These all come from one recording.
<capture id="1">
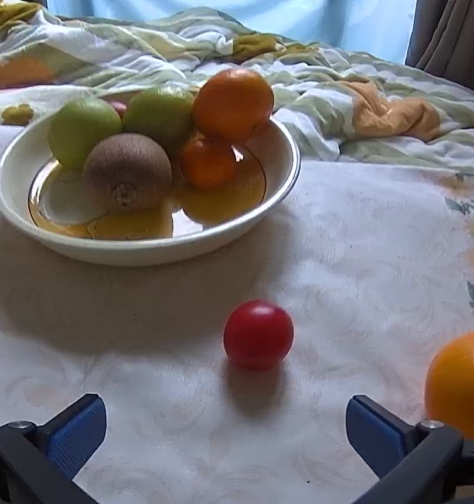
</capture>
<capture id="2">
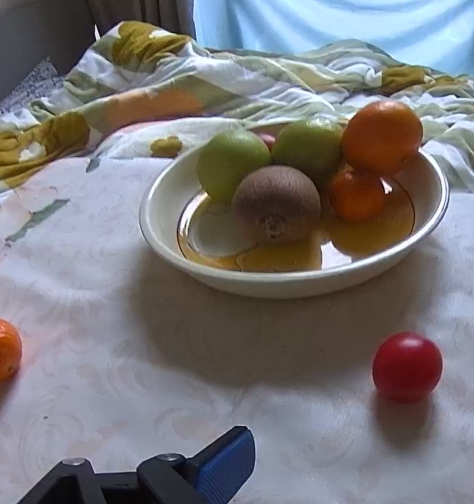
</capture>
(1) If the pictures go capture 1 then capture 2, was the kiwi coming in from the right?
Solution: no
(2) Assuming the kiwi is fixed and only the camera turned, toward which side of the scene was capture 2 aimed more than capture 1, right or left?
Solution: left
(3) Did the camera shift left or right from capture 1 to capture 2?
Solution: left
